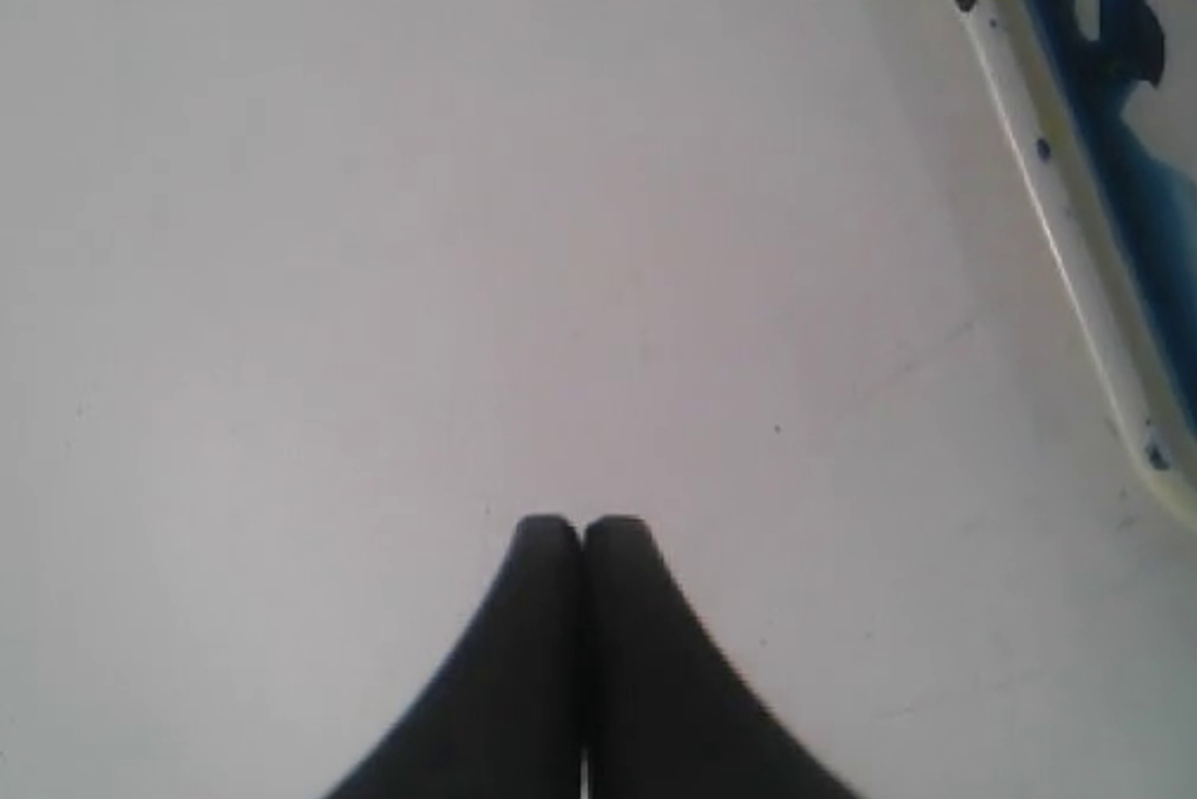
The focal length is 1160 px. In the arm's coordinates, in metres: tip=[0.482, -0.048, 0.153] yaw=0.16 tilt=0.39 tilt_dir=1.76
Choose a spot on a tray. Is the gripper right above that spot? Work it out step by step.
Tray: pixel (1146, 81)
Spot straight below the gripper: (581, 458)
Error right in the image ≈ 0.118 m
Error up in the image ≈ 0.079 m
Image right, in the arm's axes = (cos(yaw), sin(yaw)) = (cos(0.16), sin(0.16)) = (0.987, 0.159)
Image up, in the arm's axes = (-sin(yaw), cos(yaw)) = (-0.159, 0.987)
Move = error right × image right + error up × image up = 0.118 × (0.987, 0.159) + 0.079 × (-0.159, 0.987) = (0.104, 0.097) m
New position = tip + move = (0.482, -0.048) + (0.104, 0.097) = (0.586, 0.049) m
Length of the move = √(0.104² + 0.097²) = 0.142 m
Lined up (within 0.02 m)? 0.142 ≥ 0.02, so no
